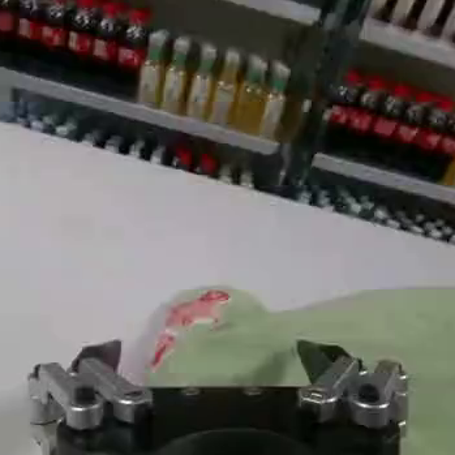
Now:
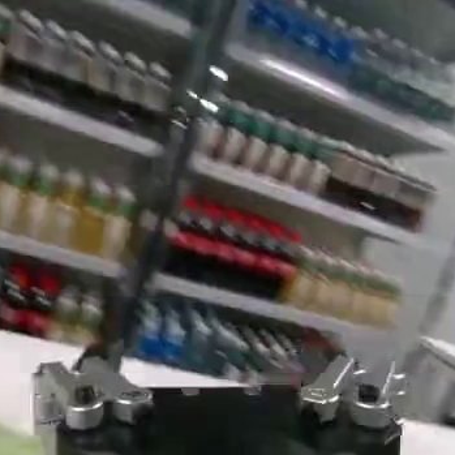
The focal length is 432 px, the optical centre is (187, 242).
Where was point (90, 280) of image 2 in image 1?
[246, 159]
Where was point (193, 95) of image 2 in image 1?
out of view
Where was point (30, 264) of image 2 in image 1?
[192, 143]
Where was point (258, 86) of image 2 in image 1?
out of view
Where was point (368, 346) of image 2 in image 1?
out of view
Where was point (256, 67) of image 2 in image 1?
out of view
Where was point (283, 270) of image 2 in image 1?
[450, 148]
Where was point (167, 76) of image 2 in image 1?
out of view
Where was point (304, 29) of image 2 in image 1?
out of view
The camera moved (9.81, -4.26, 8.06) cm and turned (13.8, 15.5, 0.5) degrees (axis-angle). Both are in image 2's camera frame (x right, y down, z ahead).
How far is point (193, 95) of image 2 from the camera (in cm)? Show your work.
Match in image 1: out of view, so can't triangulate
Depth by eye ≈ 107.8 cm
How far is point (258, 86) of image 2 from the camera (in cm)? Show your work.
Match in image 1: out of view, so can't triangulate
Depth by eye ≈ 137.9 cm
